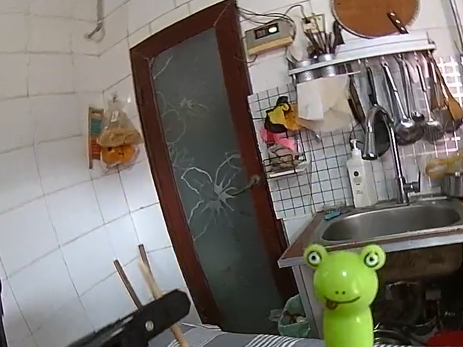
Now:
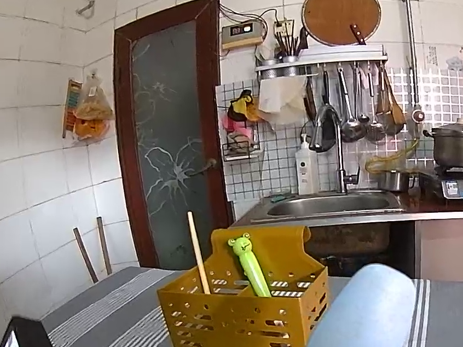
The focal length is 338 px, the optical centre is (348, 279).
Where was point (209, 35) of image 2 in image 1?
[232, 41]
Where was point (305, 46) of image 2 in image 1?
[341, 41]
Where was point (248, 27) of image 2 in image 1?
[273, 27]
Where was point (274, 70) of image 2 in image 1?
[310, 72]
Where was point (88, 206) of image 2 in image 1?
[127, 235]
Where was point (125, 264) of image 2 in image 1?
[173, 289]
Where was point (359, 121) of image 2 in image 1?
[413, 120]
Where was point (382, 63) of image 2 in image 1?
[430, 53]
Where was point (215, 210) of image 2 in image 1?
[264, 230]
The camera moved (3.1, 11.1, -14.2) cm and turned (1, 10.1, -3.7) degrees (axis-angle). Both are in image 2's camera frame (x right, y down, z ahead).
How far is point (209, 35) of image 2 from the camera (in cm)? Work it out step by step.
In image 1: (232, 41)
Lens distortion: too large to triangulate
Depth ≈ 123.9 cm
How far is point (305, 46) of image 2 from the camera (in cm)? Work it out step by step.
In image 1: (341, 41)
Lens distortion: too large to triangulate
Depth ≈ 128.2 cm
